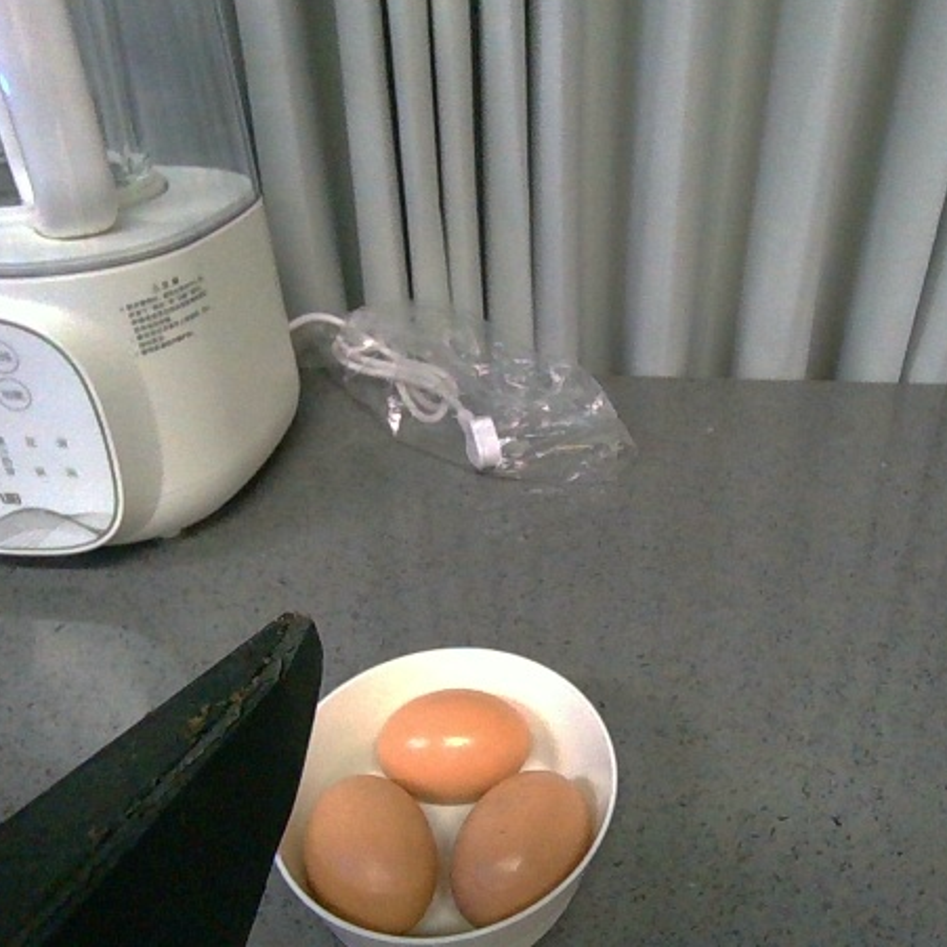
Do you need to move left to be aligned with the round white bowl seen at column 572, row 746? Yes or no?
Yes.
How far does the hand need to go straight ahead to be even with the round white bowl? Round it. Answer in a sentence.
The remaining forward travel before the fingers are even with the round white bowl is 0.14 m.
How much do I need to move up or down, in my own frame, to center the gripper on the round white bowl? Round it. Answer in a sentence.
Measured in the wrist cam image, the round white bowl's vertical distance from the end effector's aim line is 0.19 m down.
